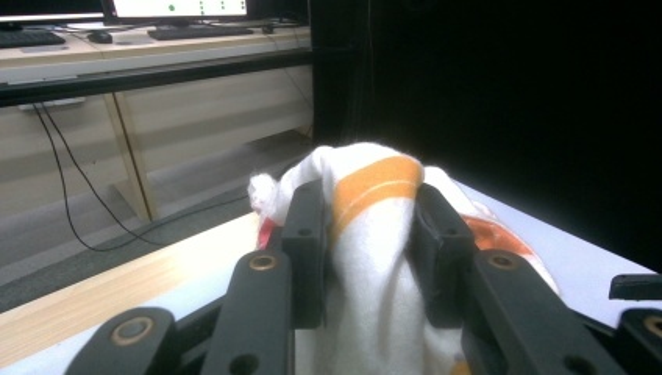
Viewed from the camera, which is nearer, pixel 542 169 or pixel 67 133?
pixel 542 169

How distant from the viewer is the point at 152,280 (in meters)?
0.42

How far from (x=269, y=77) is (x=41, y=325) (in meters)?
1.47

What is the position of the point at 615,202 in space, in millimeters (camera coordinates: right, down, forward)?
(729, 38, 861)

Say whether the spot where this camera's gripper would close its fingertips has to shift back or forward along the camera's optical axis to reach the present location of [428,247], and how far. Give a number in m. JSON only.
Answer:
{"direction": "back", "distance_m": 0.035}

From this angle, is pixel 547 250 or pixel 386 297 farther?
pixel 547 250

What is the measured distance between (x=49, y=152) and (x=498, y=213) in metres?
1.36

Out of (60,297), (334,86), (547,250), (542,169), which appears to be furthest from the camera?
(334,86)

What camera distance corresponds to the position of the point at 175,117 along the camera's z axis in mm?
1427

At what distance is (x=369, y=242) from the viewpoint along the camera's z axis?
84mm

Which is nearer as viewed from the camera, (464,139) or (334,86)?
(464,139)

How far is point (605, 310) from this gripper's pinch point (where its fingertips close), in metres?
0.44

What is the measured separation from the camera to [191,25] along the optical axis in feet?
5.10

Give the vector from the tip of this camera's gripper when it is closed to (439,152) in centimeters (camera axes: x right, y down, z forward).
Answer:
(40.9, -14.4, 120.0)

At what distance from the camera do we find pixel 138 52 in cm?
119.6

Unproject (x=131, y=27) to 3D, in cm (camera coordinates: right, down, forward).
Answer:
(-84.7, -68.0, 142.7)

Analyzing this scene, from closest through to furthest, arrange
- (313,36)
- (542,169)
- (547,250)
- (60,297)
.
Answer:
(60,297), (547,250), (542,169), (313,36)

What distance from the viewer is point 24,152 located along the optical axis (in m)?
1.09

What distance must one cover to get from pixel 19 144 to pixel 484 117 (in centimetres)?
150.7

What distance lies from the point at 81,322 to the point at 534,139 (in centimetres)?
111.3

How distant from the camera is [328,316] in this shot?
83 millimetres

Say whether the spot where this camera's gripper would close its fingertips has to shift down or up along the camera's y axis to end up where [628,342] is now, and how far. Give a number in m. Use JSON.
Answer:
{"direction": "down", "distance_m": 0.018}

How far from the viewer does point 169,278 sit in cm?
42.4

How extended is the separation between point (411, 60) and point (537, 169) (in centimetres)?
63.2

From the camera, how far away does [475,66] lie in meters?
1.12

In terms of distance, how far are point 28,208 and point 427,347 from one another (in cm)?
150.0

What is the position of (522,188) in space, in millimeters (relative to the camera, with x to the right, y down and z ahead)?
(597, 2, 1055)
